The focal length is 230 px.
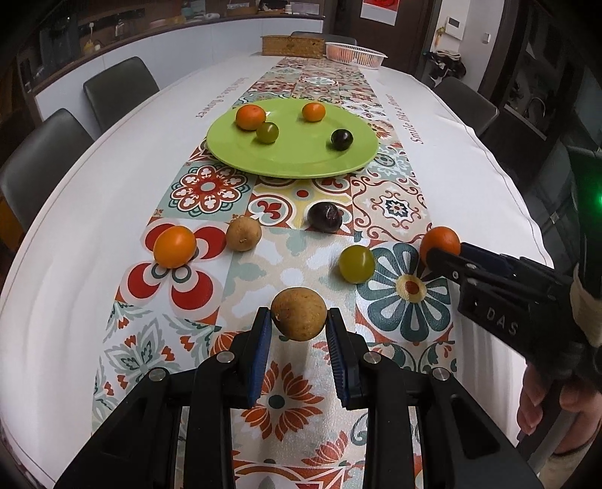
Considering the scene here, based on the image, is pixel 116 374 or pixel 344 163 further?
pixel 344 163

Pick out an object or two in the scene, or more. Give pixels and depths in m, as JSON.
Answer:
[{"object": "brown round fruit", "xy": [298, 313], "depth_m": 0.104}]

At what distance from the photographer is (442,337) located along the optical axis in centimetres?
15.5

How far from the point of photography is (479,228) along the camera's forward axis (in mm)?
227

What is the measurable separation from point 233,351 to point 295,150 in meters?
0.242

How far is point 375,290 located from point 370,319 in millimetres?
25

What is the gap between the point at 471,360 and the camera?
0.468ft

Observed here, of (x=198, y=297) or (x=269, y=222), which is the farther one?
(x=269, y=222)

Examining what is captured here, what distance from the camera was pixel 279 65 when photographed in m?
0.568

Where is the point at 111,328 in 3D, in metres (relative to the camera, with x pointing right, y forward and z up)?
(-0.155, 0.138, -0.060)

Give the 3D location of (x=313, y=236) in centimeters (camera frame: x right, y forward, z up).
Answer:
(1.3, 19.8, 1.6)

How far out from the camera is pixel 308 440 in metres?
0.114

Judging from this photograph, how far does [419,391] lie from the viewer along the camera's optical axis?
0.199 feet

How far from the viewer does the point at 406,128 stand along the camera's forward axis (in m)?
0.350

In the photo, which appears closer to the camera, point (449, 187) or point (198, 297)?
point (198, 297)

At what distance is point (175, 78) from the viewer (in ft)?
3.193

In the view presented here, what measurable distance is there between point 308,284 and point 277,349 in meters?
0.054

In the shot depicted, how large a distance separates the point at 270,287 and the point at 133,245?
14.2 centimetres
